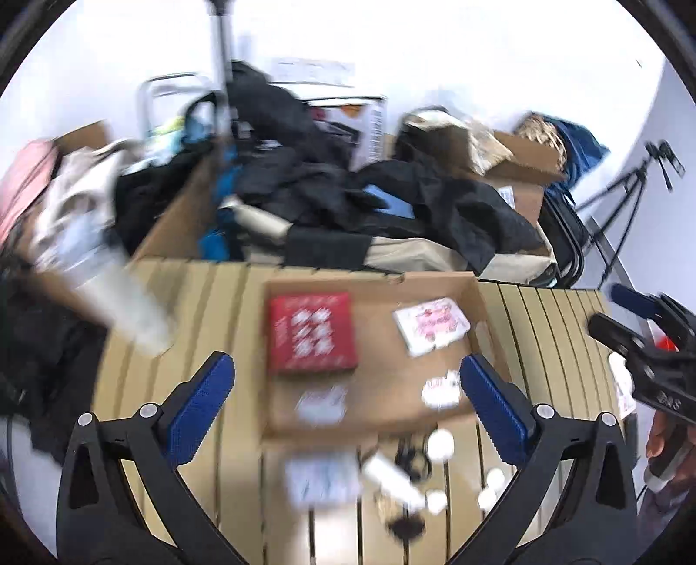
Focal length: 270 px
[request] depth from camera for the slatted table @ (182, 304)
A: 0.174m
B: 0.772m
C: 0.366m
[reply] C
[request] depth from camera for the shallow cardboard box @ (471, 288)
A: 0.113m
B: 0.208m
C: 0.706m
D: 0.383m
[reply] D
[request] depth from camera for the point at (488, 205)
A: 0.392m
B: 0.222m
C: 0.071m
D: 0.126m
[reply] A
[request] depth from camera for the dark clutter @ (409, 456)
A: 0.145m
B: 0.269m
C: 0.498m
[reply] B
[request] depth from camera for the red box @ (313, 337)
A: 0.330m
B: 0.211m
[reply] A
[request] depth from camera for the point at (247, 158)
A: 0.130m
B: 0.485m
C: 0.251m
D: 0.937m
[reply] B
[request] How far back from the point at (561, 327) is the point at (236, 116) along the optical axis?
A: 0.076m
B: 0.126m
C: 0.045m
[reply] A
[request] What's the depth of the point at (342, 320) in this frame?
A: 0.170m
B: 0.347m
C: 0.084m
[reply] B
